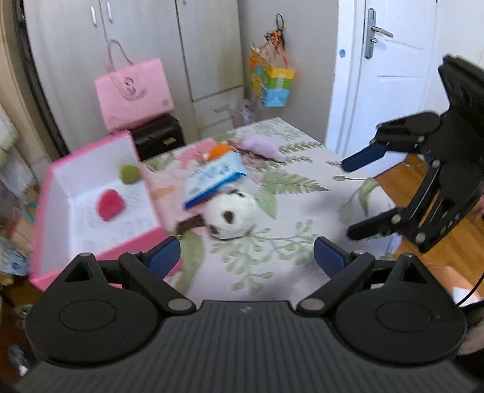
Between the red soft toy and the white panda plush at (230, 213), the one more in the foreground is the white panda plush.
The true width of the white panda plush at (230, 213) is 7.9 cm.
